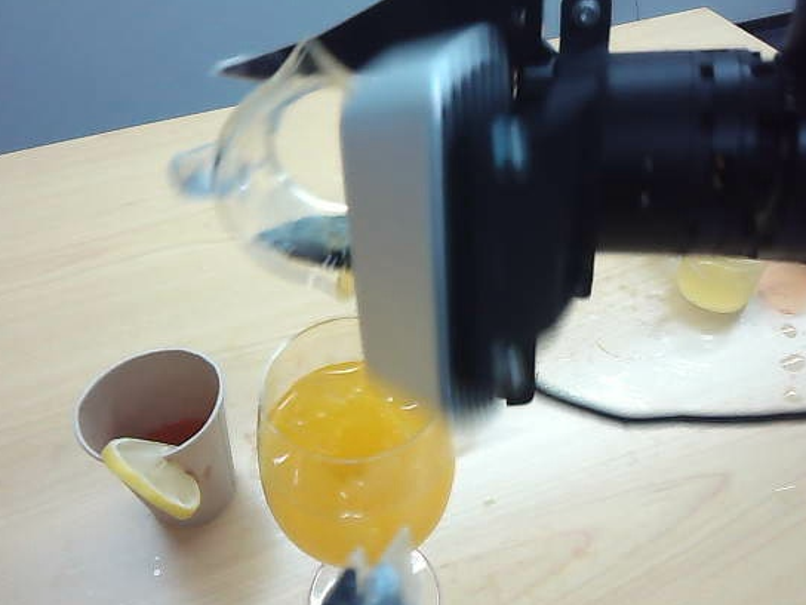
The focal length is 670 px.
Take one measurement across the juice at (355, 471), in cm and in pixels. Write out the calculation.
True size ≈ 7.7 cm
Edge pixels: (266, 412), (435, 525)
Apparent size = √((435 - 266)² + (525 - 412)²) = 203 px
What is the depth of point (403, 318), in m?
0.12
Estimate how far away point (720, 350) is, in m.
0.51
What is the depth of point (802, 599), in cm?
38.3
